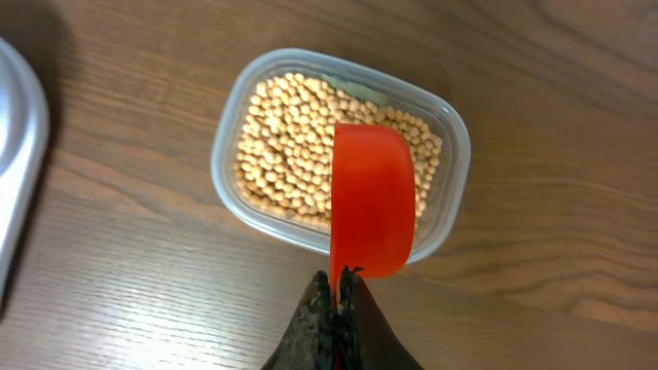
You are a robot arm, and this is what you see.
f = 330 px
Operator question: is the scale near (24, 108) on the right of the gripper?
No
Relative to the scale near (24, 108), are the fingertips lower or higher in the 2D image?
Lower
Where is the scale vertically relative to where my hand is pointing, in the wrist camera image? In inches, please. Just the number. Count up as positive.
0.9
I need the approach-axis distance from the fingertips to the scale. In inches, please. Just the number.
6.3
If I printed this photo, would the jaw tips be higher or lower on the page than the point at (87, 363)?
Higher
